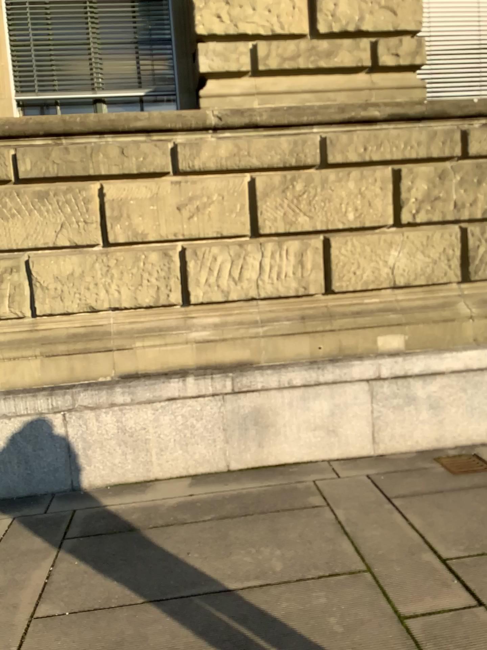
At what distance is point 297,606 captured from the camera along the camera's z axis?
96.5 inches

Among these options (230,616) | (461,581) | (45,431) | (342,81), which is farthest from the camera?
(342,81)

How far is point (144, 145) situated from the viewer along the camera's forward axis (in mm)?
4043

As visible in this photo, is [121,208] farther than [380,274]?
No

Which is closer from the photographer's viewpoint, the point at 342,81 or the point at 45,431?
the point at 45,431

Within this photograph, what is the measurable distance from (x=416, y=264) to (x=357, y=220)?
24.2 inches

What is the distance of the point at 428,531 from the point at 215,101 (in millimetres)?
3348

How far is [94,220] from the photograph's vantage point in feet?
13.3

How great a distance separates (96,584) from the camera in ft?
9.04

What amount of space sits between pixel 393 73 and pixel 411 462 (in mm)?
3095

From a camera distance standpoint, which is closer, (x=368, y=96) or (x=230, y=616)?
(x=230, y=616)

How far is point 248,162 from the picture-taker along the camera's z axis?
4141 millimetres

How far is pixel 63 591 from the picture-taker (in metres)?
2.70

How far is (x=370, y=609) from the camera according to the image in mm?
2410

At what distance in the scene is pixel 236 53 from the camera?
4.16m

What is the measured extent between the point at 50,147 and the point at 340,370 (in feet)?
9.08

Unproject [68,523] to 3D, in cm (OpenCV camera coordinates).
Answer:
(-111, 131, 342)

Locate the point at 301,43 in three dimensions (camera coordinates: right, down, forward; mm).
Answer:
(467, -2155, 4203)

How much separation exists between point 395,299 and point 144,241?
2.09 metres

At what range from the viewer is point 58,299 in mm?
4098

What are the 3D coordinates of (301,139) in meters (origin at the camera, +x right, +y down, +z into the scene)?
(0.46, -1.39, 4.18)

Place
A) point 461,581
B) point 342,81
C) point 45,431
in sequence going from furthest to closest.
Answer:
point 342,81 > point 45,431 > point 461,581

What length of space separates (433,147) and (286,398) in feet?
7.53
